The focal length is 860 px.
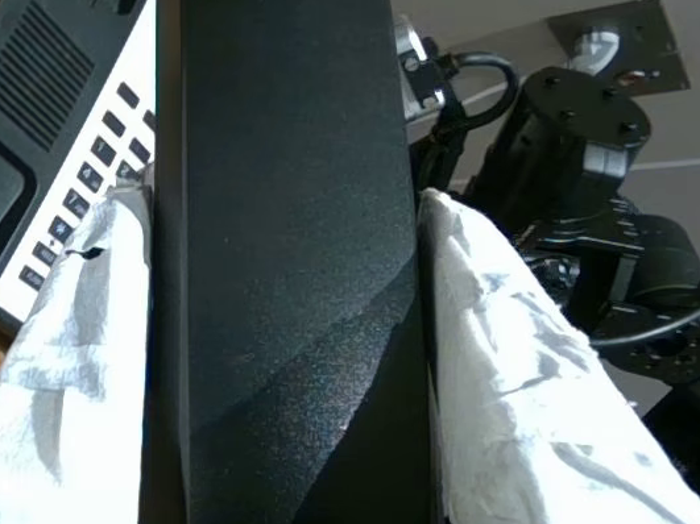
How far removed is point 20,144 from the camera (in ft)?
1.206

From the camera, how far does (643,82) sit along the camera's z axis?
2.907 feet

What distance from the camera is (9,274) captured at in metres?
0.369

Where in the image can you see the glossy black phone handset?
(280,169)

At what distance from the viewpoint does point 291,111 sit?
0.383ft

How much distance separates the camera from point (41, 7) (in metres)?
0.375

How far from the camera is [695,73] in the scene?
87.3 cm

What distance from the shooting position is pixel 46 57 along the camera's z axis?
37.9cm
